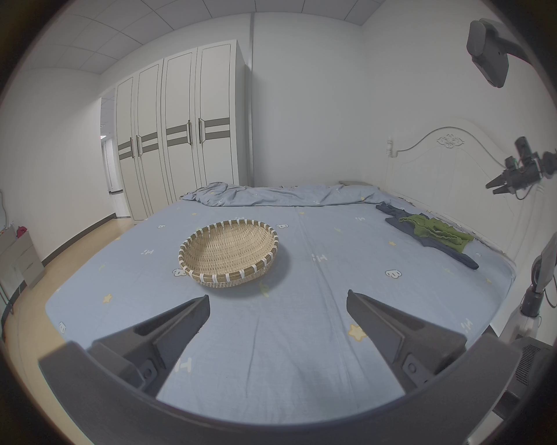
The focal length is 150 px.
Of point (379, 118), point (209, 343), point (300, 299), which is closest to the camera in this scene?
point (209, 343)

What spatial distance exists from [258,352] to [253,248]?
30.8 cm

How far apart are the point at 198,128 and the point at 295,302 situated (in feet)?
5.10

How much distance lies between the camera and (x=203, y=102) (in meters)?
1.05

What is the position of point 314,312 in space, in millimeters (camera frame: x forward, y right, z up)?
(277, 74, -184)

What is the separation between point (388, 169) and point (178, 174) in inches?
85.25

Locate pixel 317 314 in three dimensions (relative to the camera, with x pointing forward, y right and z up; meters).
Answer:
(0.271, 0.079, -0.187)

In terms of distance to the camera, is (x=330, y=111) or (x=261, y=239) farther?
(x=330, y=111)

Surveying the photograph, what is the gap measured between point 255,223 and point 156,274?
0.35m

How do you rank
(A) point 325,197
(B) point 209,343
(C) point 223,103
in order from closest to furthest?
(B) point 209,343 < (A) point 325,197 < (C) point 223,103

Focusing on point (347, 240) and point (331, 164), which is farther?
point (331, 164)

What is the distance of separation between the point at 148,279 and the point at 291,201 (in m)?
0.81

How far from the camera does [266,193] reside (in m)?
0.98

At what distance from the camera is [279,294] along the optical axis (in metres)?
0.32

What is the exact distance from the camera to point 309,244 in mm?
517

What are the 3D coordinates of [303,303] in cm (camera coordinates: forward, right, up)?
(29.8, 5.4, -17.5)

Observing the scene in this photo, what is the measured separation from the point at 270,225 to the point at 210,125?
1.18m

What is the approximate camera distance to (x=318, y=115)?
1552 mm

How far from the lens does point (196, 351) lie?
186 mm

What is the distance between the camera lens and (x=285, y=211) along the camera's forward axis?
0.82m

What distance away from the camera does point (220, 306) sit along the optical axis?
11.08 inches

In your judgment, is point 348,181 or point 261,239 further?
point 348,181

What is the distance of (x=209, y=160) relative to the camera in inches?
50.69
